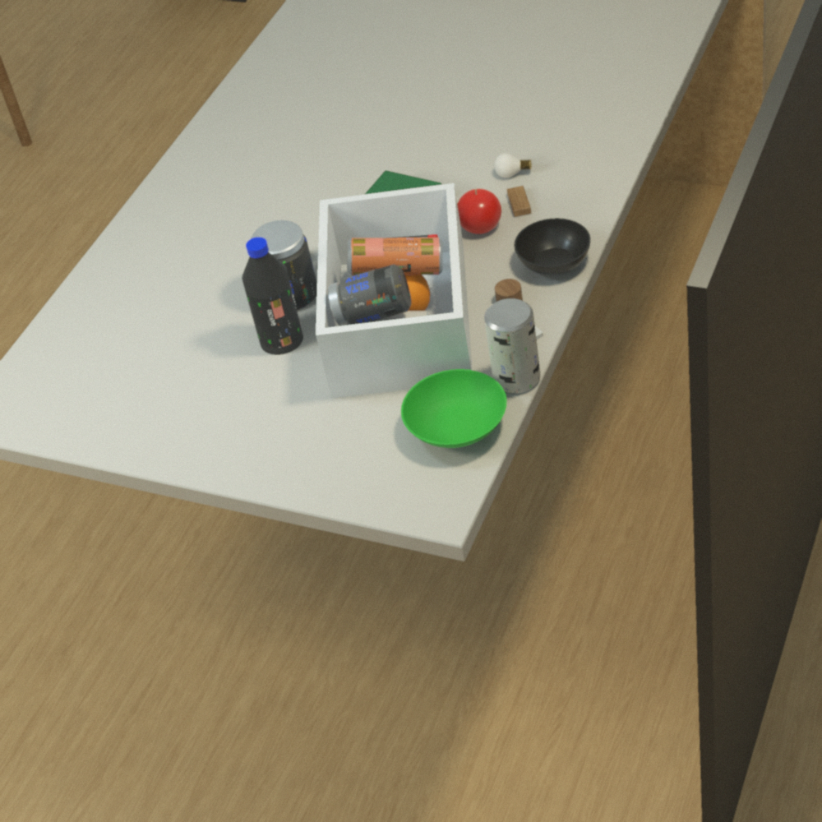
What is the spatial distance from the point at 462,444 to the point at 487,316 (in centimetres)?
17.8

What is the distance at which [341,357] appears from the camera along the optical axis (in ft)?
7.272

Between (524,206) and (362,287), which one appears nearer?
(362,287)

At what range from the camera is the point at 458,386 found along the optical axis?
2226 mm

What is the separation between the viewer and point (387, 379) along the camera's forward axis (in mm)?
2248

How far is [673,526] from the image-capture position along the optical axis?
2.836 metres

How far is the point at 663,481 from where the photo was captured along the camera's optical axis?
2914mm

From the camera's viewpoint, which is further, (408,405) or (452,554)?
(408,405)

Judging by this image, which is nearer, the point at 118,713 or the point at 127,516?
the point at 118,713

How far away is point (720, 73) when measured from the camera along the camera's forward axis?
3.294 metres

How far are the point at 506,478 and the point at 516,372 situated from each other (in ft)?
2.625

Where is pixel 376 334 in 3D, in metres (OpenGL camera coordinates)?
(-0.047, 0.103, -2.190)

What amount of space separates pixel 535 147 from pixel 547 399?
2.070 ft

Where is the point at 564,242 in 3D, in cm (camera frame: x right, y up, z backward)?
(22.9, 25.2, -242.6)

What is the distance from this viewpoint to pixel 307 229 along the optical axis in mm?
2553

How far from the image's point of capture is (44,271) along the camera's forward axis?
3.614 m

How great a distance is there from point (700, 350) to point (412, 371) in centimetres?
67.0

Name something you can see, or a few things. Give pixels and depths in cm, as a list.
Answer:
- block (519, 200): 250.6 cm
- bowl (552, 246): 243.0 cm
